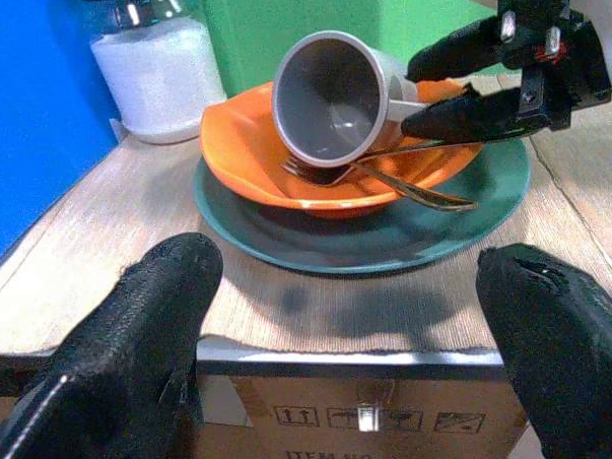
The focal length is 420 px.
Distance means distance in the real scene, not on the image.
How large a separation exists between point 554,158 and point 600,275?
0.122 metres

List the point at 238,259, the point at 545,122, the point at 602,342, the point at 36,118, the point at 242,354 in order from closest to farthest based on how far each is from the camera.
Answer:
1. the point at 602,342
2. the point at 545,122
3. the point at 242,354
4. the point at 238,259
5. the point at 36,118

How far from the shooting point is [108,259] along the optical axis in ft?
0.942

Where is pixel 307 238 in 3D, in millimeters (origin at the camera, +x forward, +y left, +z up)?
(265, -1, -6)

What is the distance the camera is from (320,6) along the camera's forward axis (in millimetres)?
405

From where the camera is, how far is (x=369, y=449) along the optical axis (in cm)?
55.7

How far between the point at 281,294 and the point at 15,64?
0.270 m

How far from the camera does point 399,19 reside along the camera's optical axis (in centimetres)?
40.8

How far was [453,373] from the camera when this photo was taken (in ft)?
0.669

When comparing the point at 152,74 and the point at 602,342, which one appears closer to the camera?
the point at 602,342

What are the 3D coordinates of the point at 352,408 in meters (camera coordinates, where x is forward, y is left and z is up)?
(0.468, -0.052, -0.201)

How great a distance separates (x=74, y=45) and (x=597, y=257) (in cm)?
43.6

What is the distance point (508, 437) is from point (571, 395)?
516mm

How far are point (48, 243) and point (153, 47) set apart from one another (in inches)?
7.13

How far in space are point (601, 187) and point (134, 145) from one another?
0.401 meters

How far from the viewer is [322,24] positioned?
0.416 m

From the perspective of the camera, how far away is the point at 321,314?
0.232 m

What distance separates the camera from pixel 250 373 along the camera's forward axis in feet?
0.736

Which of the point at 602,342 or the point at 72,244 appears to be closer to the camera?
the point at 602,342

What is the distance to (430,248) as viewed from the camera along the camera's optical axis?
0.220 m

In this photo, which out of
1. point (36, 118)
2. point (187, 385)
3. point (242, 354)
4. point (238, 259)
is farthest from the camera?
point (36, 118)

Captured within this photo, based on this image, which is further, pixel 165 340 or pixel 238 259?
pixel 238 259

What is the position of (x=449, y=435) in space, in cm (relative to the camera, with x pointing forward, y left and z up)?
(49.7, -17.1, -24.6)
